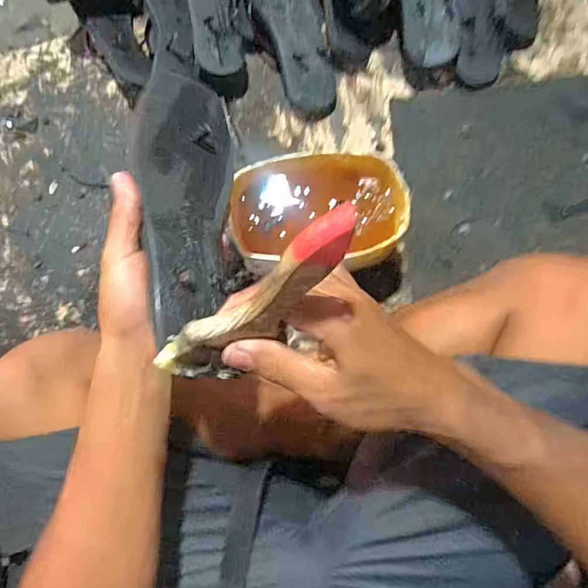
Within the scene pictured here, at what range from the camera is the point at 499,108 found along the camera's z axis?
1.968 ft

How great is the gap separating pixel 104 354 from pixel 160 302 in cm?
5.6

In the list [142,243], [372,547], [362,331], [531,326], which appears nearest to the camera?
[362,331]

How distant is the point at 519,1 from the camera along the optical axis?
596 millimetres

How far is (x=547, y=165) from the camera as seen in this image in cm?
58.7

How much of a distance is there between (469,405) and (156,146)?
0.930 ft

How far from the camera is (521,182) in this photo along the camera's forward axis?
0.589m

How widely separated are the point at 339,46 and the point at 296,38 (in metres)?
0.062

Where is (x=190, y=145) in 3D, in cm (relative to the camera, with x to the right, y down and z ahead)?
(-8.6, -12.3, 36.0)

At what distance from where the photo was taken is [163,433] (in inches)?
12.83

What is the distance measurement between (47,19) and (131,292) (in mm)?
617

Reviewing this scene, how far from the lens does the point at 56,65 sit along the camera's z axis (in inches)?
25.24

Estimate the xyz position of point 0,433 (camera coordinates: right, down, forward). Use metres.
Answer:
(-0.245, 0.116, 0.354)

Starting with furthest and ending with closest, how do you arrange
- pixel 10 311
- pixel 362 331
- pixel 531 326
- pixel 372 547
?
pixel 10 311 > pixel 372 547 > pixel 531 326 > pixel 362 331

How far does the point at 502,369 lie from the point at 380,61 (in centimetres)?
45.0

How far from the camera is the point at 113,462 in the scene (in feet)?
0.997

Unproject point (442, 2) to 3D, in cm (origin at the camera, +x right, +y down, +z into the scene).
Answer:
(17.6, -35.4, 55.1)

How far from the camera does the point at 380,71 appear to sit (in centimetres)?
62.0

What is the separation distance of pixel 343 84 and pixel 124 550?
0.593m

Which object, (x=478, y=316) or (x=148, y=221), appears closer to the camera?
(x=148, y=221)

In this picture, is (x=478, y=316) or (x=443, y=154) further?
(x=443, y=154)

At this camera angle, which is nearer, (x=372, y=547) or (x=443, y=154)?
(x=372, y=547)

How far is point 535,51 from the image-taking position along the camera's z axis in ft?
1.975
